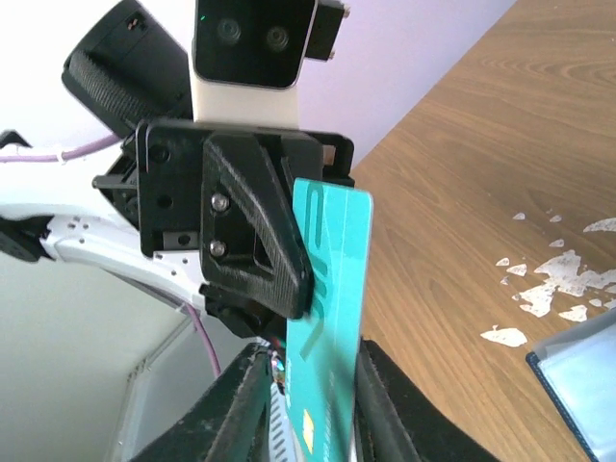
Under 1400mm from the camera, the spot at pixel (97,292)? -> yes
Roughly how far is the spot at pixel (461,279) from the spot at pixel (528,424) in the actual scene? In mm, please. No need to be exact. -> 143
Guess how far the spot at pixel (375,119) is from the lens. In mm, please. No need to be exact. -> 694
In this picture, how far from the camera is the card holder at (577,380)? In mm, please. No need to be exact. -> 242
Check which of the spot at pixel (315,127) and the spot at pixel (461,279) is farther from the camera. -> spot at pixel (315,127)
